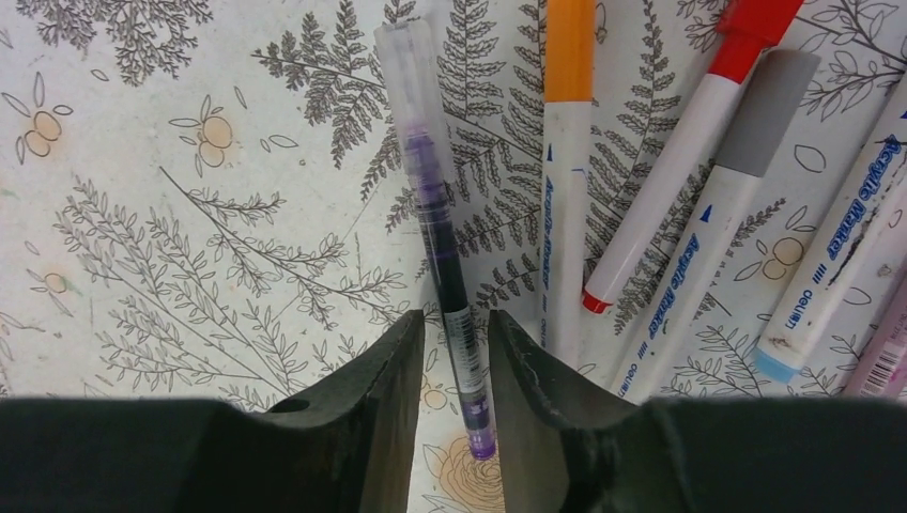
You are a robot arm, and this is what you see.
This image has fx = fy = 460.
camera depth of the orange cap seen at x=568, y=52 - 11.8 centimeters.
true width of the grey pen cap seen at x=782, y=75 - 1.3 centimeters.
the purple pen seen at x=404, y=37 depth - 12.7 centimeters.
